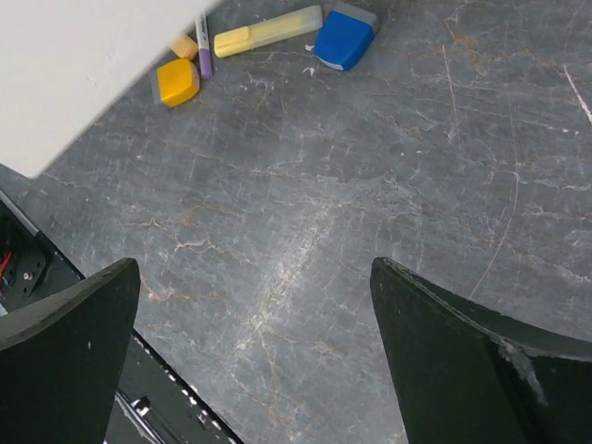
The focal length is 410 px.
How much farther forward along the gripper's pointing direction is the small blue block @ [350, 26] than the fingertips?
10.9 inches
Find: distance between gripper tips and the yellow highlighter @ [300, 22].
12.6 inches
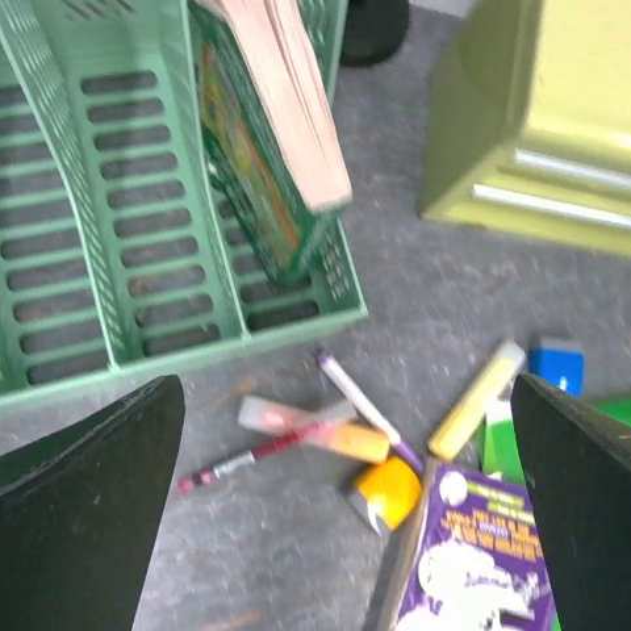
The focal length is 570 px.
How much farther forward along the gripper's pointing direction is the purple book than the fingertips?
1.4 inches
